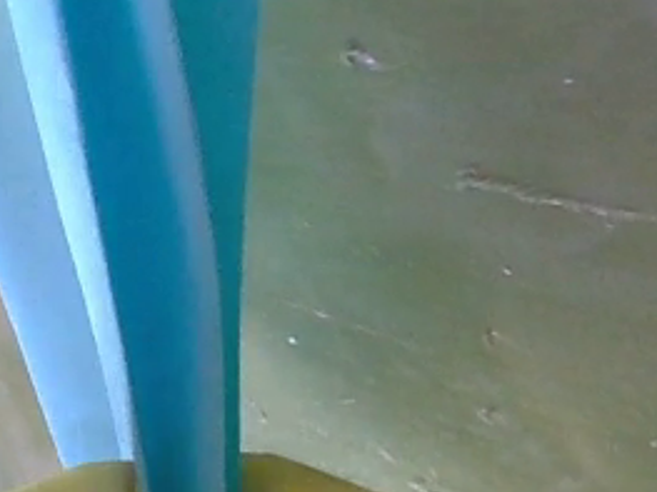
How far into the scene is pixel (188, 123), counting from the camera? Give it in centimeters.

8.8 cm

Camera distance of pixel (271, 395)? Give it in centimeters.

12.3 cm

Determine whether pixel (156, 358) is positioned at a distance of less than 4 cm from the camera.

No

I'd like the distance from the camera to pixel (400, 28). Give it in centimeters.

8.6 cm

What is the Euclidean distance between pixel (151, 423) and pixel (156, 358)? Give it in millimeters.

6 mm

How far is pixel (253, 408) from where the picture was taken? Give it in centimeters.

12.7 cm

